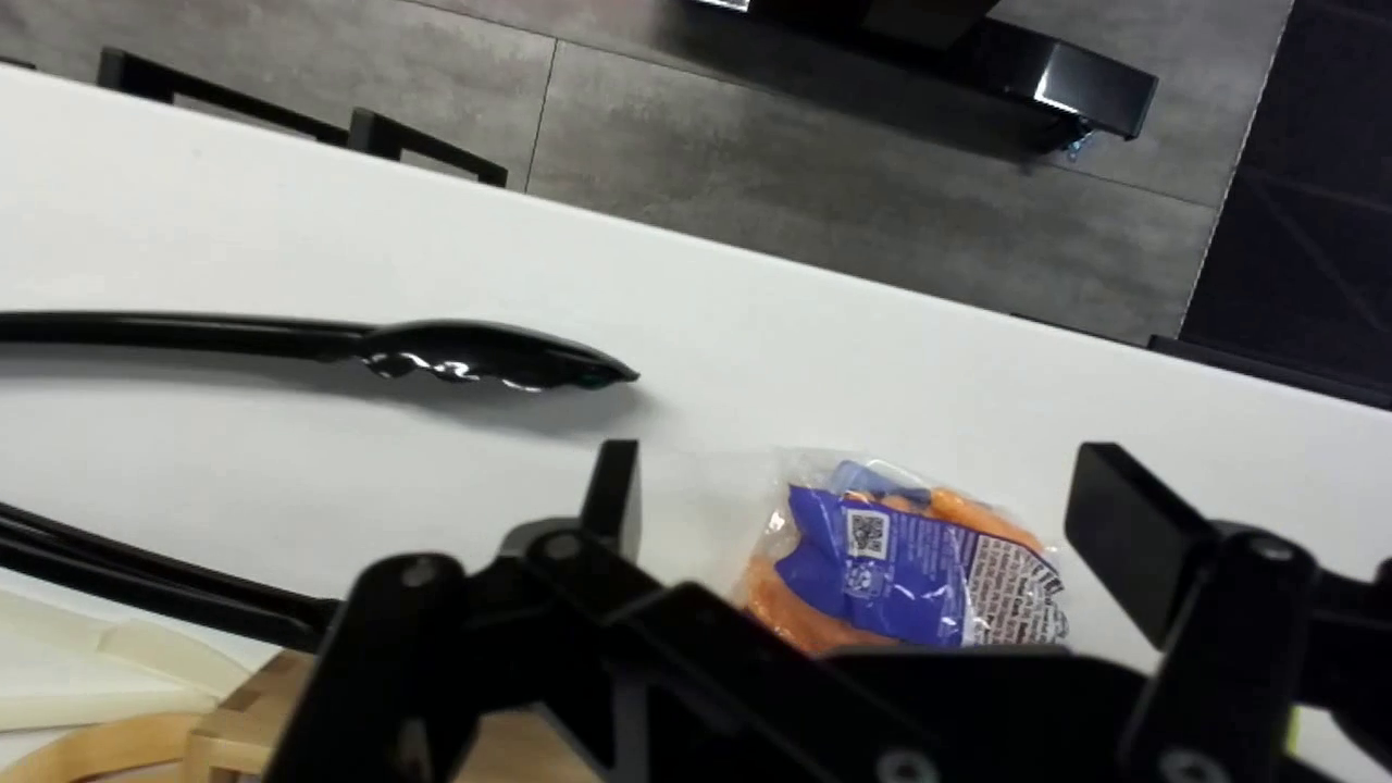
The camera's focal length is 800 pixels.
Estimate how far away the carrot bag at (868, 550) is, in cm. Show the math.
True size ≈ 8.6 cm
Edges: (752, 556), (1040, 542)
Size in pixels = √((1040 − 752)² + (556 − 542)²) = 288 px
Distance from the camera = focal length × true size ÷ size in pixels = 800 × 8.6 ÷ 288 = 23.9 cm
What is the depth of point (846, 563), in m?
0.231
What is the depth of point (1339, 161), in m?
1.028
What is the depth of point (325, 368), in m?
0.254
